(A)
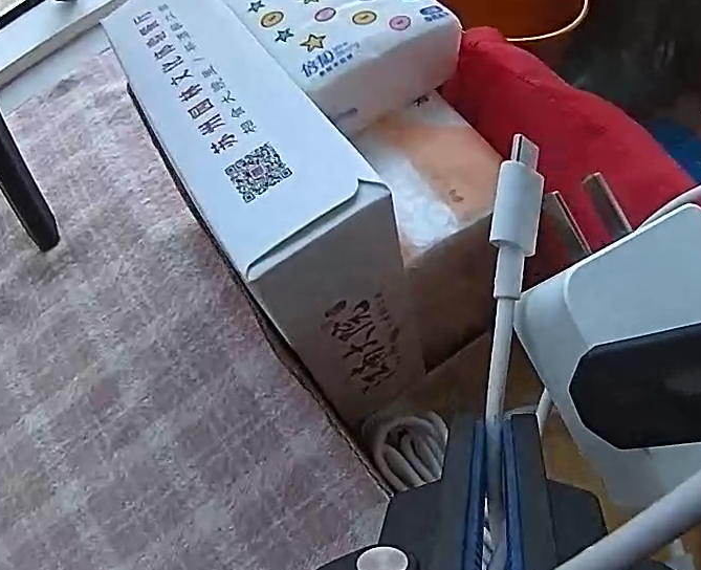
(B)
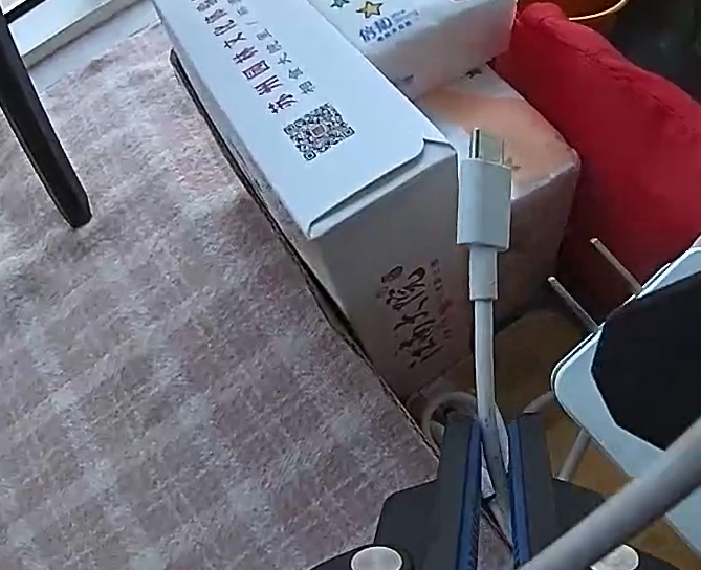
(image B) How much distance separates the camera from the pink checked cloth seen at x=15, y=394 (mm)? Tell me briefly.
262 millimetres or so.

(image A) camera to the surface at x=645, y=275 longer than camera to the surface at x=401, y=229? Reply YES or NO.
NO.

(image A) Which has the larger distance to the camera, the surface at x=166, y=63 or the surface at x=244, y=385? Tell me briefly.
The surface at x=244, y=385 is the more distant one.

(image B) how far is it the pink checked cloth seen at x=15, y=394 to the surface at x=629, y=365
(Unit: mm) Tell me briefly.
Looks like 271 millimetres.

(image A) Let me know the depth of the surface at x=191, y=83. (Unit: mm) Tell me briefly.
Looks like 160 millimetres.

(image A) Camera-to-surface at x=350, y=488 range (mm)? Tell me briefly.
Estimated at 228 millimetres.

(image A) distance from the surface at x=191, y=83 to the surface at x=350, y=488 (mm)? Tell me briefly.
I'd say 149 millimetres.

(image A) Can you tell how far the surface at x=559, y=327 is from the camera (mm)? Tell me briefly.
About 111 millimetres from the camera.

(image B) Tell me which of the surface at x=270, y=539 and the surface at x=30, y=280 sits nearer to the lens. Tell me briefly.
The surface at x=270, y=539 sits closer.

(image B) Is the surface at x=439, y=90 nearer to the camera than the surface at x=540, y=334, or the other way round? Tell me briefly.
That would be the surface at x=439, y=90.

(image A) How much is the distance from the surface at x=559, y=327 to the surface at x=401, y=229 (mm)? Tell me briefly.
roughly 71 millimetres

